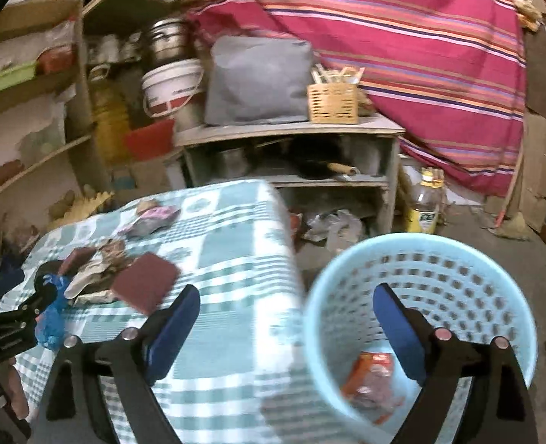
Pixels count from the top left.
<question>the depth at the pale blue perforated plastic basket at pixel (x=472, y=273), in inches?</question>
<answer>8.4 inches</answer>
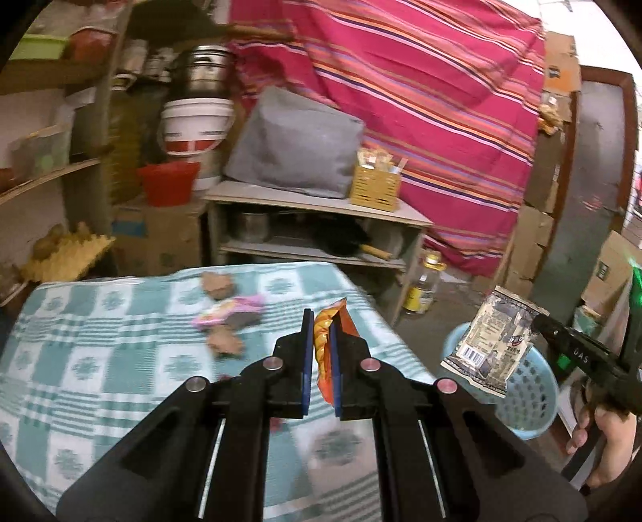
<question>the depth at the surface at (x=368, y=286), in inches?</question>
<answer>44.4 inches</answer>
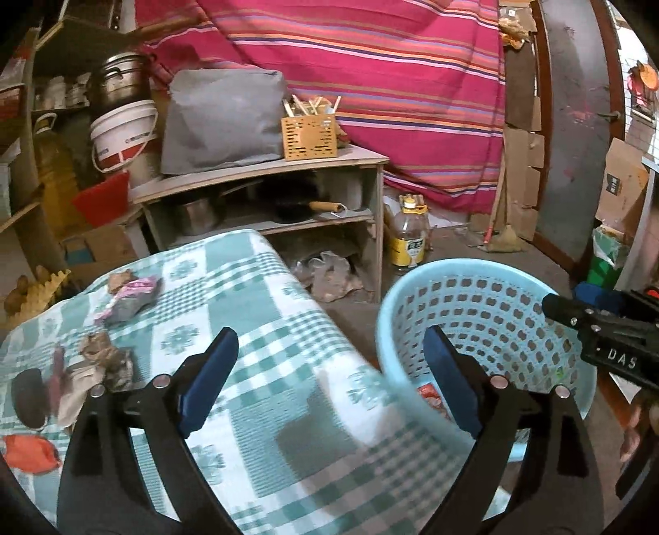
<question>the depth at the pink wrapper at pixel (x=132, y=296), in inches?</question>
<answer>10.3 inches</answer>
